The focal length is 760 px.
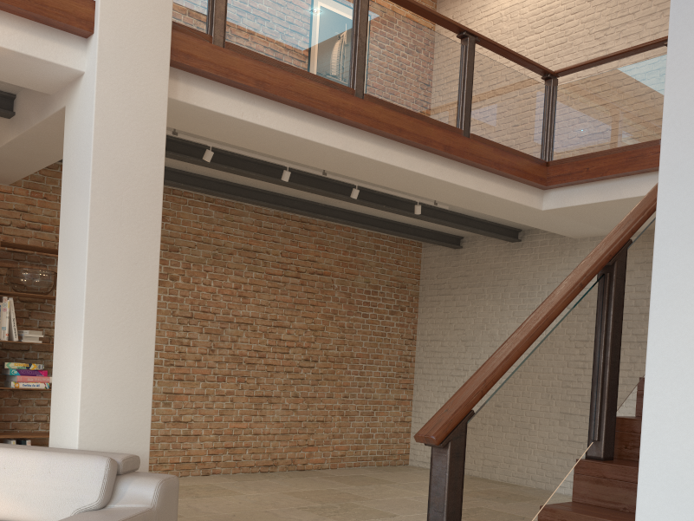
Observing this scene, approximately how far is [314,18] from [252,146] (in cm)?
97

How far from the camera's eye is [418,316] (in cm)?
1031

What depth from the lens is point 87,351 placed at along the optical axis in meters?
4.19

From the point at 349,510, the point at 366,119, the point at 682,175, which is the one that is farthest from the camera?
the point at 349,510

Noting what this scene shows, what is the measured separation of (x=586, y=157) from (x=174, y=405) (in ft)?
15.4

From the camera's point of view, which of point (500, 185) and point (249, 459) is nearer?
point (500, 185)

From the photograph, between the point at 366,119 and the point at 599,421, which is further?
the point at 366,119

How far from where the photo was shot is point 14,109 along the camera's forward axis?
549 cm

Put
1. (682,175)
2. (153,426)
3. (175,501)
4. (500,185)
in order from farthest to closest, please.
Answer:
(153,426), (500,185), (175,501), (682,175)

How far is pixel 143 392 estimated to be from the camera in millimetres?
4385

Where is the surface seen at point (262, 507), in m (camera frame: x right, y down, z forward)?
(-0.74, 2.15, 6.36)

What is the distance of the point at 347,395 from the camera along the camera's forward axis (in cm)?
940

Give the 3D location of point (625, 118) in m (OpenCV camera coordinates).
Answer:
(2.39, -1.19, 6.86)

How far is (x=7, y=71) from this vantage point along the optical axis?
4556mm

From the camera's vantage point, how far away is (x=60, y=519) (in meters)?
3.50

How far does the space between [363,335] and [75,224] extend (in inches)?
222

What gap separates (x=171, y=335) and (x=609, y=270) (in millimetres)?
5445

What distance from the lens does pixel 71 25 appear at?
4.38m

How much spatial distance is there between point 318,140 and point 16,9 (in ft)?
7.00

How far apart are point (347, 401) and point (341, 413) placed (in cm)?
16

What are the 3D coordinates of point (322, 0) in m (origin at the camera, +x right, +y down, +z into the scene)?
(-0.18, -1.80, 5.70)

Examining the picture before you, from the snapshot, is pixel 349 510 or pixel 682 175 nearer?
pixel 682 175

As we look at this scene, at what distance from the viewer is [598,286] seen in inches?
131
